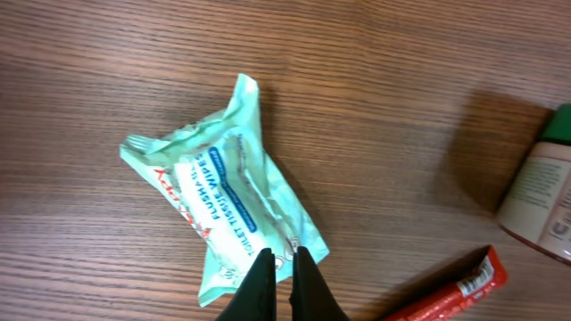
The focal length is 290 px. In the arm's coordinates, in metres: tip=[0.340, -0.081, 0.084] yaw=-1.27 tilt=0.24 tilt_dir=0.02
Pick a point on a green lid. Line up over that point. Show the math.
Green lid: pixel (558, 130)
Spot straight below the gripper: (276, 189)
Offset right in the image ≈ 0.165 m
Offset up in the image ≈ 0.035 m
Image right, in the arm's axes = (cos(yaw), sin(yaw)) = (cos(-1.27), sin(-1.27)) = (0.296, -0.955)
Image up, in the arm's axes = (-sin(yaw), cos(yaw)) = (0.955, 0.296)
Move = offset right * image right + offset up * image up = 0.165 * (0.296, -0.955) + 0.035 * (0.955, 0.296) = (0.082, -0.147) m
Goal = tip + move = (0.340, -0.081) + (0.082, -0.147) = (0.422, -0.228) m
Distance to move = sqrt(0.082^2 + (-0.147)^2) = 0.168 m
Lined up to begin with (within 0.02 m)? 0.168 >= 0.02, so no
